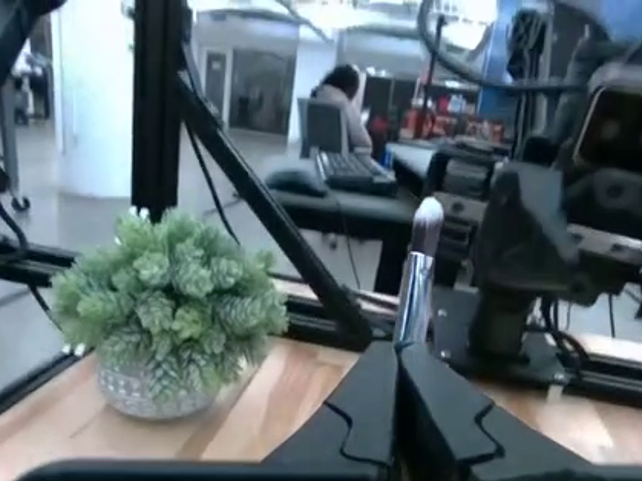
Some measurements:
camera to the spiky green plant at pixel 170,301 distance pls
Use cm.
30.5 centimetres
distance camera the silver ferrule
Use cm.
10.8 centimetres
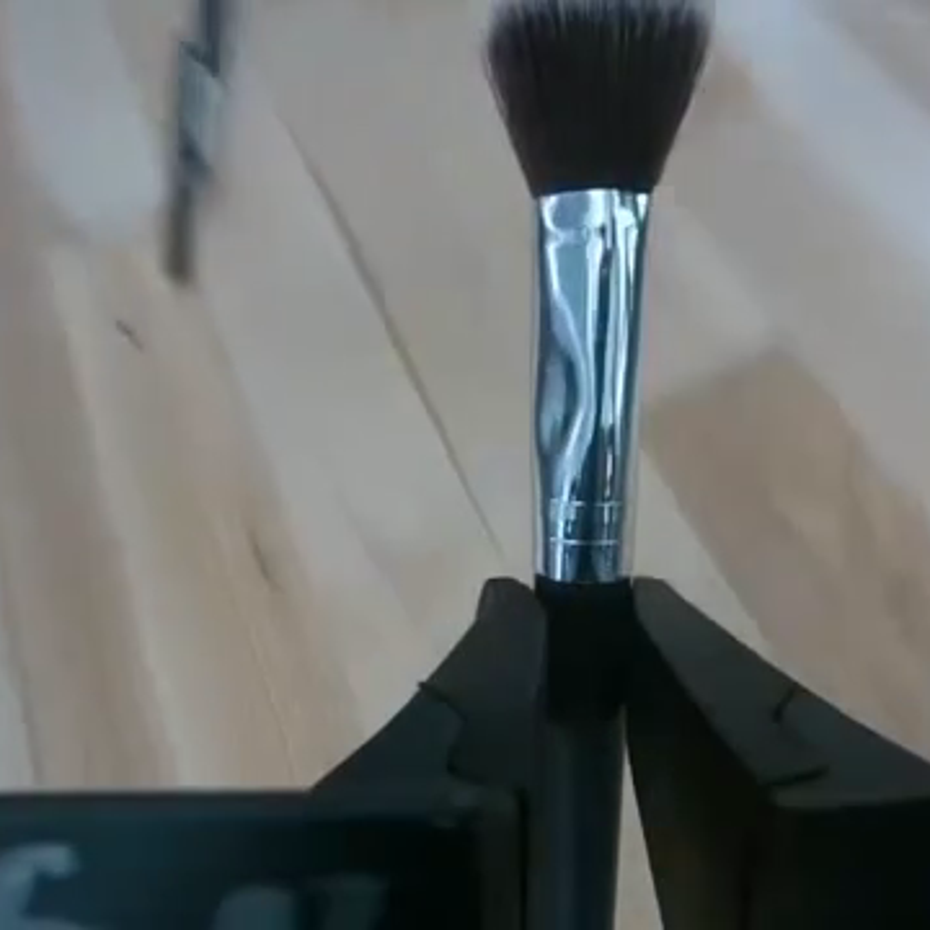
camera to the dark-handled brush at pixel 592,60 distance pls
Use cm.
8.7 centimetres
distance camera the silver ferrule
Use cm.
9.0 centimetres
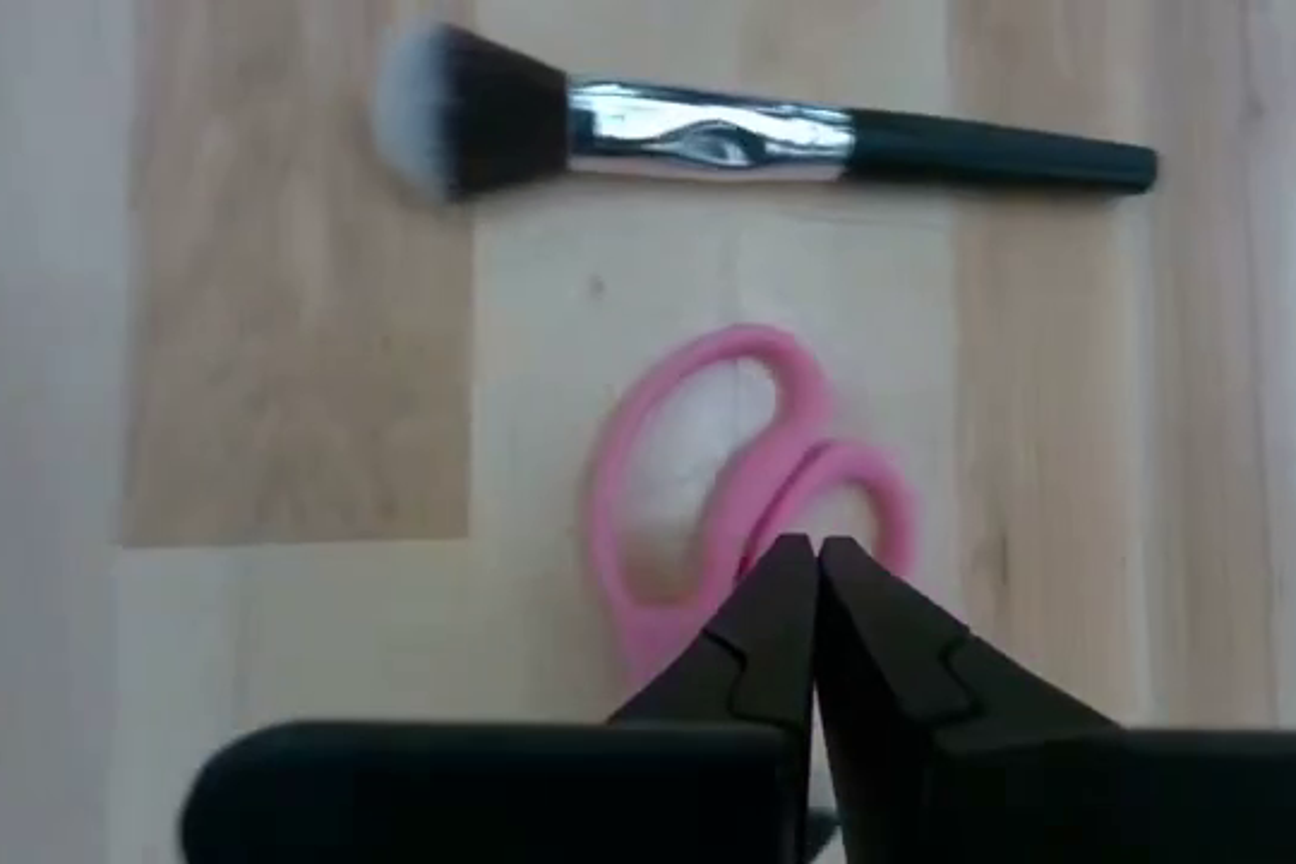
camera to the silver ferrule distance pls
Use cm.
12.5 centimetres
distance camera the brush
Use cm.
11.3 centimetres
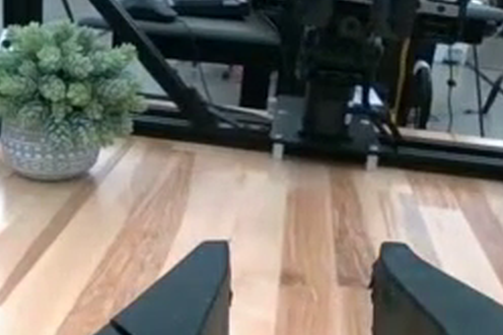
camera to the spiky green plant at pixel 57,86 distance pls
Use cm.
56.3 centimetres
